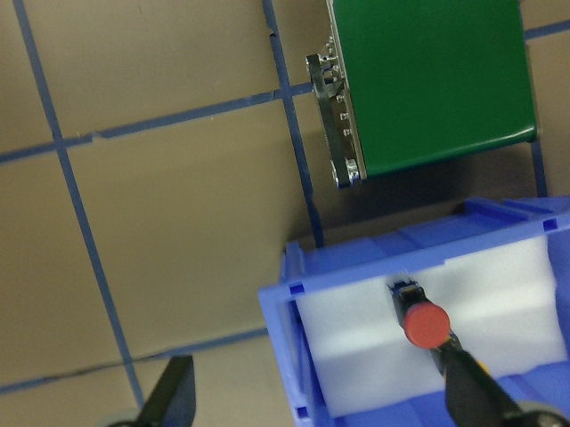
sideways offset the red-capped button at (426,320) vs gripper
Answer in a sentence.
To line the gripper up with the red-capped button at (426,320), it needs to move 10.3 cm right.
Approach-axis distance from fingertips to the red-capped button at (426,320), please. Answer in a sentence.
Ignoring sideways offset, the red-capped button at (426,320) is ahead of the fingertips along the approach axis by 17.7 cm.
